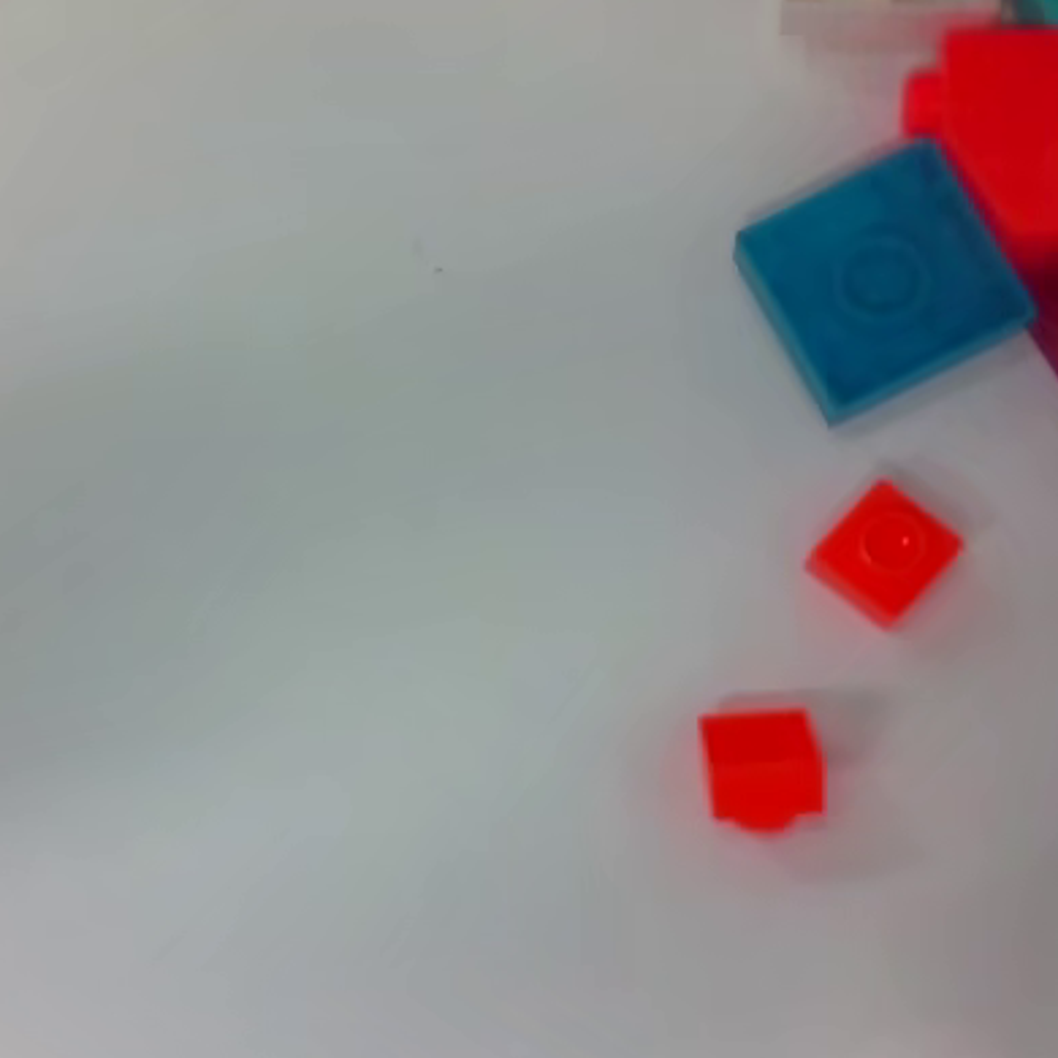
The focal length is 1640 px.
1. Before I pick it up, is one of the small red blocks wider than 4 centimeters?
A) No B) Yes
A
